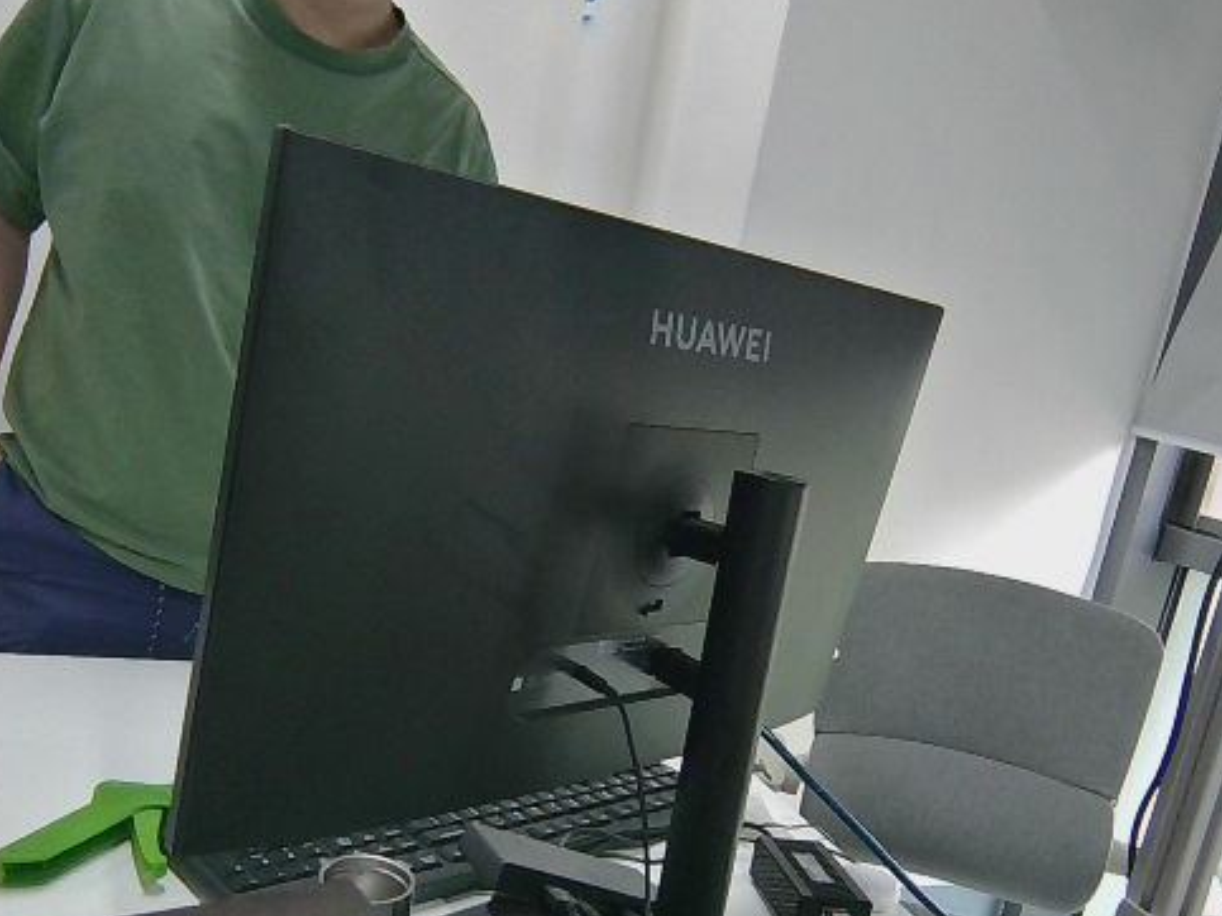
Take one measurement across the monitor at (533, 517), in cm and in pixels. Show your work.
Real size ≈ 31.1 cm
Edge pixels: (459, 805), (610, 219)
Size in pixels = sqrt((610 - 459)^2 + (805 - 219)^2) = 605 px
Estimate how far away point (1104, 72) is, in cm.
196.8
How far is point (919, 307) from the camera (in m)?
0.799
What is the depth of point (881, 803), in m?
1.604
